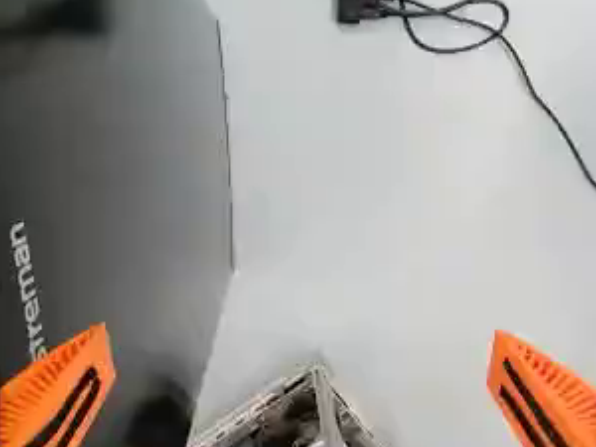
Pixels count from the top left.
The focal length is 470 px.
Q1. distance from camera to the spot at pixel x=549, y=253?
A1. 99.2 cm

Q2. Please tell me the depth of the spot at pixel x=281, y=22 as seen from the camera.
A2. 85.7 cm

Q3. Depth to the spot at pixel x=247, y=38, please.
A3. 85.8 cm

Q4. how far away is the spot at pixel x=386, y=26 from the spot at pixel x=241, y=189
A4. 40.0 cm

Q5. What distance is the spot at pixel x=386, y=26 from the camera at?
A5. 87.3 cm

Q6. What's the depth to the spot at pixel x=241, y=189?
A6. 91.7 cm

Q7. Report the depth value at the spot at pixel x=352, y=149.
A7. 91.7 cm

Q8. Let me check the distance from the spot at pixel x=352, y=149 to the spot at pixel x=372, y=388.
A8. 51.7 cm

